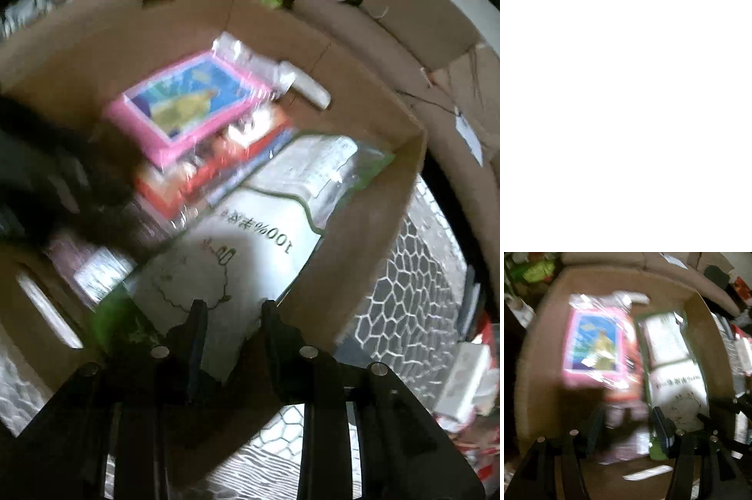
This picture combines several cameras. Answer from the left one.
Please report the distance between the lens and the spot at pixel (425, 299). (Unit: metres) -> approx. 0.34m
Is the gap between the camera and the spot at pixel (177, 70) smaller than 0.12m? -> no
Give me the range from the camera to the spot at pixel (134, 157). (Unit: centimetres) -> approx. 20cm
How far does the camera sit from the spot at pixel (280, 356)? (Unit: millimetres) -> approx. 78mm
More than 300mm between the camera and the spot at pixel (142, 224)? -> no
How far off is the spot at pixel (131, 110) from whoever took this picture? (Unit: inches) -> approx. 7in
